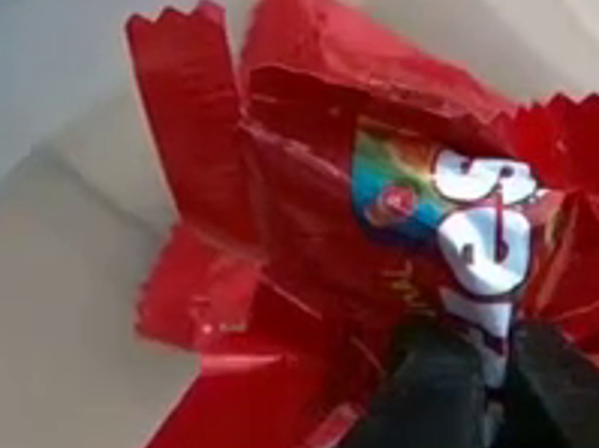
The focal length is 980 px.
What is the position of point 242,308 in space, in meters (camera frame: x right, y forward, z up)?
(-0.006, 0.112, -0.009)

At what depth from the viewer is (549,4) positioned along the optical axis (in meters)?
0.187

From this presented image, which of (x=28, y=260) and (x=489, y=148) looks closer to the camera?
(x=489, y=148)

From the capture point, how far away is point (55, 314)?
7.07 inches

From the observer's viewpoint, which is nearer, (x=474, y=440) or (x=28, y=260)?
(x=474, y=440)

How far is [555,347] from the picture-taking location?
96mm

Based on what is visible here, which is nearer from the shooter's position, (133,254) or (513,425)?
(513,425)

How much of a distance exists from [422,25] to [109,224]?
0.226 feet

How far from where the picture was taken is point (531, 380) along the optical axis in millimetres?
87

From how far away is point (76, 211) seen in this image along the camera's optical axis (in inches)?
7.11

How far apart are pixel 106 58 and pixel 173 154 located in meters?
0.076

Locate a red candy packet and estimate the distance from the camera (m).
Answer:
[434,233], 0.099 m

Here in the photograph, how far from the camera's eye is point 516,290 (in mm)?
98

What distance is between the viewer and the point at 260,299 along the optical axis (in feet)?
0.366

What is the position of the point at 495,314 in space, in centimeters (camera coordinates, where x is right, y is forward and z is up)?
(2.0, 9.8, -0.9)

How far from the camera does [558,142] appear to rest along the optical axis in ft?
0.344
